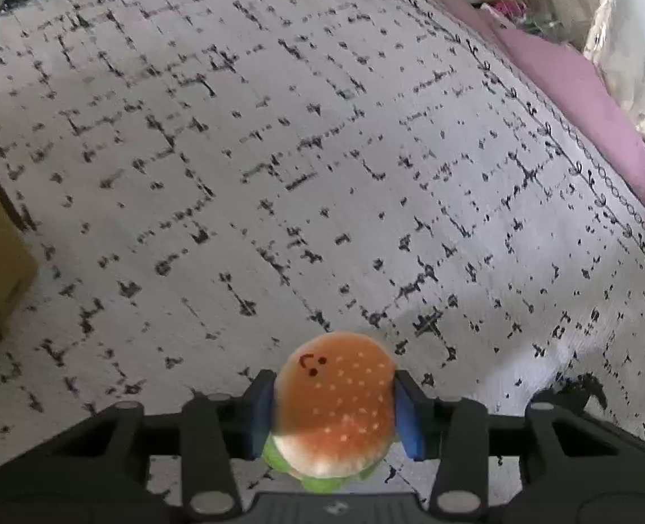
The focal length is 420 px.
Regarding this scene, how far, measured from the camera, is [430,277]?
212 mm

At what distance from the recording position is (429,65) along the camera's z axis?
11.28 inches

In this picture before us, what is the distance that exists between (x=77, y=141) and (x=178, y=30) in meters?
0.109

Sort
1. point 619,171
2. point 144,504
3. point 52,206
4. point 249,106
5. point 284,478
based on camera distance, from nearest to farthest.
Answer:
point 144,504 → point 284,478 → point 52,206 → point 249,106 → point 619,171

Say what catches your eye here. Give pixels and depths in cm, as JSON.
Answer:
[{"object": "patterned bedspread", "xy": [285, 157], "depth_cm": 22.3}, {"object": "pink pillow", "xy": [584, 118], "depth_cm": 36.0}, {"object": "small burger plush", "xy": [338, 388], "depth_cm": 12.9}]

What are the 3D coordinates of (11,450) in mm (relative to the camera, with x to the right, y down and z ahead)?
(-131, 76, 126)

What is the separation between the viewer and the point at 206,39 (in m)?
0.245

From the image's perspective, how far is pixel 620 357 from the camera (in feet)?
0.733

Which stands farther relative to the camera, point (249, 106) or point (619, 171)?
point (619, 171)

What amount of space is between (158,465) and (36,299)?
91mm

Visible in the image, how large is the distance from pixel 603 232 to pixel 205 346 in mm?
292

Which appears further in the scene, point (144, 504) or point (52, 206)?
point (52, 206)

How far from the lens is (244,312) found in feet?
0.596

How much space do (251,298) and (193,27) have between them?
196mm

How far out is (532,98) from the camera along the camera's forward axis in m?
0.308

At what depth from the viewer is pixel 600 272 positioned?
9.91 inches

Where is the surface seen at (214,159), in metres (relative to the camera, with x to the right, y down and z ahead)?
(-0.057, -0.054, 0.212)

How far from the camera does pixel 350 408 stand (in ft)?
0.410
